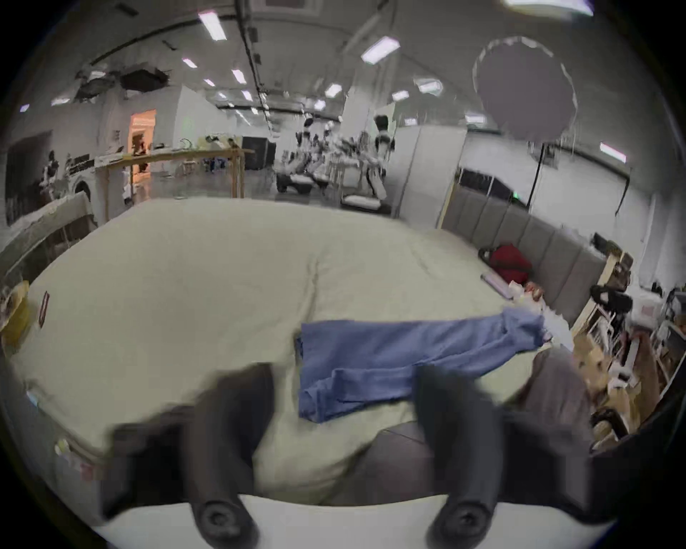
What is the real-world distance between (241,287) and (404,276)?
425mm

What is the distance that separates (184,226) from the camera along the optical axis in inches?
22.02

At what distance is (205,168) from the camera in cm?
470.1

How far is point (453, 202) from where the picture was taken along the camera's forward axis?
125.7 cm

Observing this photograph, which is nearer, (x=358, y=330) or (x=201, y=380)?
(x=201, y=380)

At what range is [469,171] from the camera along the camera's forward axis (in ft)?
11.784

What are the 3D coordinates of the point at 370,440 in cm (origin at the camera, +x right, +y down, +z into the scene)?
(3.1, 19.0, 18.2)

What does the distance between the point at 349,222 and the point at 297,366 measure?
0.792 meters

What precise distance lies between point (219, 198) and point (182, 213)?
1.049 ft

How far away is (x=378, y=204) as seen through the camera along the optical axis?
102.15 inches

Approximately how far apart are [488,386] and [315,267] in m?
0.459

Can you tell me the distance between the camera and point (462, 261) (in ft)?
2.723

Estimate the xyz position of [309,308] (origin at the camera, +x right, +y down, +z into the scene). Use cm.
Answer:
(-6.2, 6.0, 36.4)

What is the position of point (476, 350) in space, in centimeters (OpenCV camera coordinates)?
(24.6, 14.0, 30.7)

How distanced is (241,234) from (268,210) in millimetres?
342

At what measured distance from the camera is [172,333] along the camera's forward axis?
23.1cm

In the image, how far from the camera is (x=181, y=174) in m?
4.502

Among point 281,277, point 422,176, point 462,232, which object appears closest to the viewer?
point 281,277

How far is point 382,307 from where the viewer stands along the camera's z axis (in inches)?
16.27

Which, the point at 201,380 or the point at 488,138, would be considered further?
the point at 488,138

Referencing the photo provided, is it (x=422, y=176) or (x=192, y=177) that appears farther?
(x=192, y=177)

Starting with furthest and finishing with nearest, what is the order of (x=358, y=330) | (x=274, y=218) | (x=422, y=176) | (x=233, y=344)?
1. (x=422, y=176)
2. (x=274, y=218)
3. (x=358, y=330)
4. (x=233, y=344)

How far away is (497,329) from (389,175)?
4.097 m
